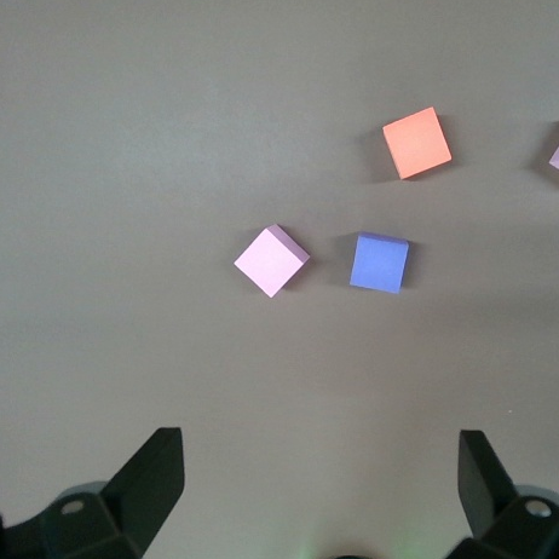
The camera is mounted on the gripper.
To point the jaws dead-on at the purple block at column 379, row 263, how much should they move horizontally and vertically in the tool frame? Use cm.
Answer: It's 4.4 centimeters right and 4.7 centimeters up.
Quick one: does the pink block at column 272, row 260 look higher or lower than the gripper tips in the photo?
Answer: The pink block at column 272, row 260 is higher in the photo.
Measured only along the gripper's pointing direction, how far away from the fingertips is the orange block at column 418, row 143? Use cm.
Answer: Approx. 37.9 centimeters.
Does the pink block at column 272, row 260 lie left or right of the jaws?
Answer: Left, no doubt.
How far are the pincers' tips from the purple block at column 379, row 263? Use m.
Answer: roughly 0.403 meters
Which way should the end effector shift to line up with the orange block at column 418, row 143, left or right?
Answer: right
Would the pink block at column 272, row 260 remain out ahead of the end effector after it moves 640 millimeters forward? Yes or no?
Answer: No
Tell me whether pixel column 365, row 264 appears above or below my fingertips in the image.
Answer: In the image, pixel column 365, row 264 is above the fingertips.
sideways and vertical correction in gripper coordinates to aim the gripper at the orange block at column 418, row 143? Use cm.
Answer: It's 8.6 centimeters right and 18.3 centimeters up.
